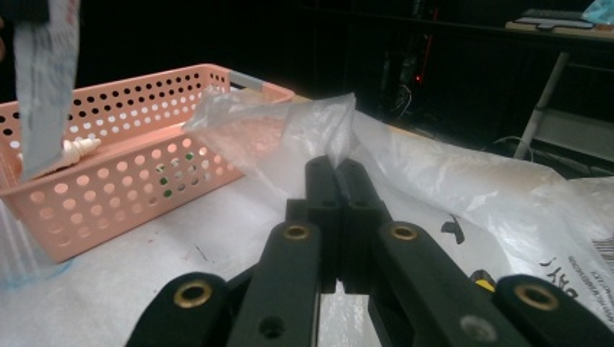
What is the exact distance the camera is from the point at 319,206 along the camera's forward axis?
81 millimetres

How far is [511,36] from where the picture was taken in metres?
0.85

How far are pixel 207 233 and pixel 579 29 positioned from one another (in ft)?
3.76

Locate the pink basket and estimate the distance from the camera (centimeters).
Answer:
(132,130), 45.1 centimeters

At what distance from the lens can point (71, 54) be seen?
0.17m

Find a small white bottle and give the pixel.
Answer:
[74,152]

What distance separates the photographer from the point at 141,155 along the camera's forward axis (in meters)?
0.27

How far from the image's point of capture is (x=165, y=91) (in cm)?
46.4

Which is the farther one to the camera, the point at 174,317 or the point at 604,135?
the point at 604,135

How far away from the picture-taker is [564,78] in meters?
1.30

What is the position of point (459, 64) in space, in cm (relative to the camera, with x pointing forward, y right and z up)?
(166.3, 81.4, 58.0)

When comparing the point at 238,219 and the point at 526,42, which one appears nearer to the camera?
the point at 238,219

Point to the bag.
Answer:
[465, 180]

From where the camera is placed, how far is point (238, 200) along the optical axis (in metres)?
0.34

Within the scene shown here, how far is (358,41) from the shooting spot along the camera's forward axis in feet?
5.02

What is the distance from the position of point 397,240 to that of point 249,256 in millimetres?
222

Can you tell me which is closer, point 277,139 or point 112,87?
point 277,139

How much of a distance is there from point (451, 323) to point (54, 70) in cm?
20.3

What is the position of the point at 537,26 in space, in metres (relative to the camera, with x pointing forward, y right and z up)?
(0.926, 0.686, 0.435)

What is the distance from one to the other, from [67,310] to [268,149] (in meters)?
0.20
